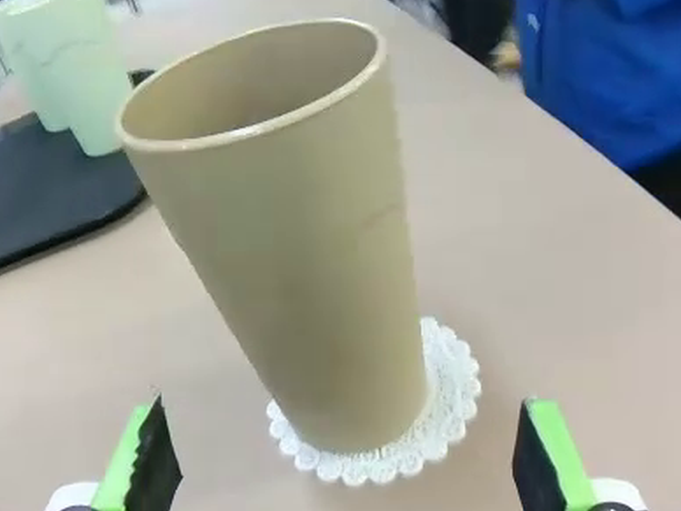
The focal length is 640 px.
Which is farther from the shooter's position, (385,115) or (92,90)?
(92,90)

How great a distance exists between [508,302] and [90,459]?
0.729 feet

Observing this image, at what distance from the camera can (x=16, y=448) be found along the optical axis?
0.31 metres

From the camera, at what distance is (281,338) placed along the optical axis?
208mm

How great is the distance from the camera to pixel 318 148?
0.16 meters

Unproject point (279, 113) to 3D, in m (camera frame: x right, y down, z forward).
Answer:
(-0.023, -0.053, 0.233)

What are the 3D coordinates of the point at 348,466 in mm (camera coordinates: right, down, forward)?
(3, 88, 256)

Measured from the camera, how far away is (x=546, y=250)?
327 mm

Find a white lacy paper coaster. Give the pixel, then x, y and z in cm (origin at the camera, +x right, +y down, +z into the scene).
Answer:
[444, 408], at (4.5, 6.6, 26.6)

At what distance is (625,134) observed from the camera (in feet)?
1.95

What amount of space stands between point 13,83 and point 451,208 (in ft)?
2.79

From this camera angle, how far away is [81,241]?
45.7cm

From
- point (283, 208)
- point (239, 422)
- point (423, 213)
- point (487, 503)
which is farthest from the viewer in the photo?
point (423, 213)

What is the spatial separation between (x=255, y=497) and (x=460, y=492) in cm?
8.6

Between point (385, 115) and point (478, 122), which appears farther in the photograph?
point (478, 122)

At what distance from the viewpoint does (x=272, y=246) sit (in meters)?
0.18

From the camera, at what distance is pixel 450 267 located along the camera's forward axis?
335mm

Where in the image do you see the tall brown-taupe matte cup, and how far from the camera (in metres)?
[286,259], 0.180 metres

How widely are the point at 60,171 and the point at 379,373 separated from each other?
0.45 metres
